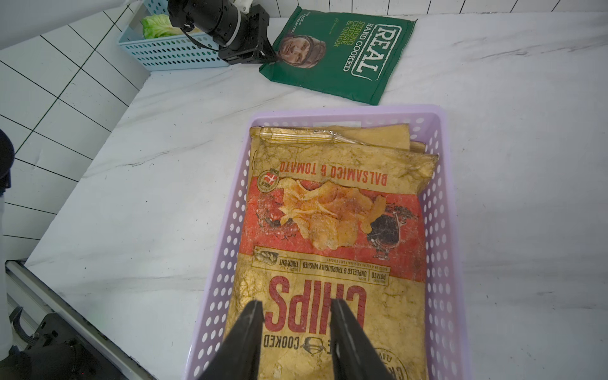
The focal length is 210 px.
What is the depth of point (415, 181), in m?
0.24
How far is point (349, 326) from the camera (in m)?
0.07
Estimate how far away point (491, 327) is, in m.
0.24
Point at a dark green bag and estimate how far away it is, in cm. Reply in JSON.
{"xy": [338, 54], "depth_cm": 43.3}
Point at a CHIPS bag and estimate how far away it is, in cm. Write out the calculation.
Position in the image: (332, 238)
Endpoints: (239, 247), (425, 256)
Size in the image = sqrt((425 - 239)^2 + (256 - 247)^2) = 186 px
Actual size ≈ 21.1 cm
Depth = focal length * actual size / size in the image = 210 * 21.1 / 186 = 23.8 cm
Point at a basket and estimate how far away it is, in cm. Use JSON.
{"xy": [446, 339], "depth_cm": 19.8}
